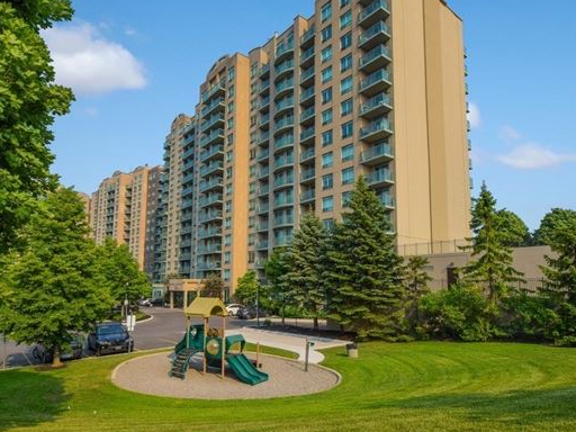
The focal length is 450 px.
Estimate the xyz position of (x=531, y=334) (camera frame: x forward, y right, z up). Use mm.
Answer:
(26862, 14997, -7301)

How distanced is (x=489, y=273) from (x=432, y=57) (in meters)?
37.4

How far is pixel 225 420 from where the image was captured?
11214mm

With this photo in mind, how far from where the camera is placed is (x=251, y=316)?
58.0 meters

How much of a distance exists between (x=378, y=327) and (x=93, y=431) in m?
24.2

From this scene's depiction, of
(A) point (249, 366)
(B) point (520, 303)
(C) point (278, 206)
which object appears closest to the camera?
(A) point (249, 366)

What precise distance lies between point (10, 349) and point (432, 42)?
181 feet

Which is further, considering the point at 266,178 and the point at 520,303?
the point at 266,178

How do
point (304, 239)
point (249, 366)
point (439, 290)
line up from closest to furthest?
point (249, 366), point (439, 290), point (304, 239)

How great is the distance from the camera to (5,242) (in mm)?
7747

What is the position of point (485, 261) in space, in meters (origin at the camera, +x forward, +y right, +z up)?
(28.47, 12.79, -2.95)

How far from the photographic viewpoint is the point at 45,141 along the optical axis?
7.96m

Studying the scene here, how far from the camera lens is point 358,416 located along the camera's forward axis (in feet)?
30.9

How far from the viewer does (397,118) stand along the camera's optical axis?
50.3 meters

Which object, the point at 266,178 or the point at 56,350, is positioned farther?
the point at 266,178

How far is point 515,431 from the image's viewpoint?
6635 mm

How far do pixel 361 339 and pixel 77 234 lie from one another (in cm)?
1989

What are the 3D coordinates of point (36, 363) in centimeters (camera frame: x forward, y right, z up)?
(2489, -1390, -820)

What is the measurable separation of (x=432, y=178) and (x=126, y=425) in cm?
4886

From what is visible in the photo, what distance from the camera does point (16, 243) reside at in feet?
26.2

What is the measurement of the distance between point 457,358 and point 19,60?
2169 cm

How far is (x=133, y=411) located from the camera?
14.4m

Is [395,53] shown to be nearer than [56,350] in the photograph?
No
